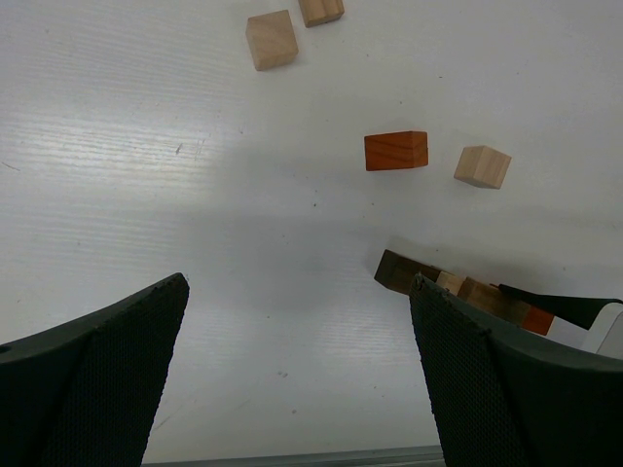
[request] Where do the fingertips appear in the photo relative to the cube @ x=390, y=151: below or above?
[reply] Below.
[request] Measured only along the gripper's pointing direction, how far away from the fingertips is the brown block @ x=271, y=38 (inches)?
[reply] Approx. 7.7 in.
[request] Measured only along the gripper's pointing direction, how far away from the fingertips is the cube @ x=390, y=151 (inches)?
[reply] Approx. 6.8 in.
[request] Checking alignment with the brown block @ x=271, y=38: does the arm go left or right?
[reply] Left.
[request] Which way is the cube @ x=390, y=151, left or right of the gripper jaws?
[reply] Right.
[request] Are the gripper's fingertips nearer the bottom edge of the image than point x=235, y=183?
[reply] Yes.
